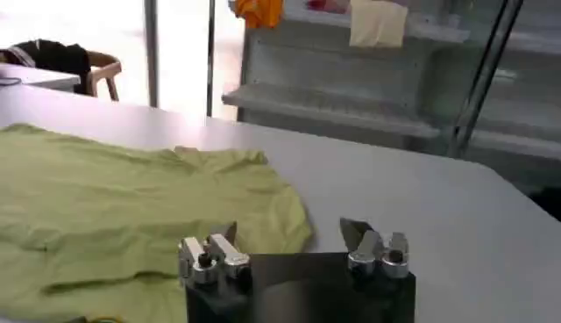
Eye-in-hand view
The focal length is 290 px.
Does the gap between the lens and point (277, 13) exceed 700mm? Yes
Distance of point (456, 206) from the lens? Roughly is fine. About 448mm
Please report the distance between the lens and point (60, 98). Roughly is fine. About 697mm
From this vantage point, how far off is point (33, 116)? Roughly is fine. About 570mm
From the camera's point of view, which is nearer: point (195, 207) or point (479, 167)? Point (195, 207)
From the camera, how far is point (54, 17)? Roughly is fine. About 1916mm
